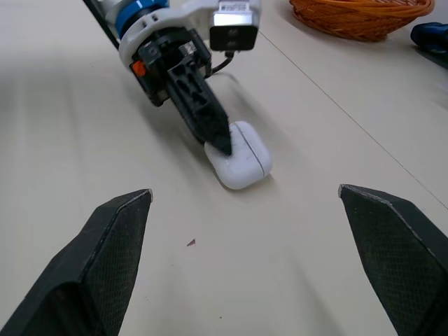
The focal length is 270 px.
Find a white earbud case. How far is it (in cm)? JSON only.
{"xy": [241, 164], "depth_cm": 21.6}
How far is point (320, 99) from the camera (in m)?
0.343
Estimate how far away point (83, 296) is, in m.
0.057
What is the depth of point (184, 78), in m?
0.209
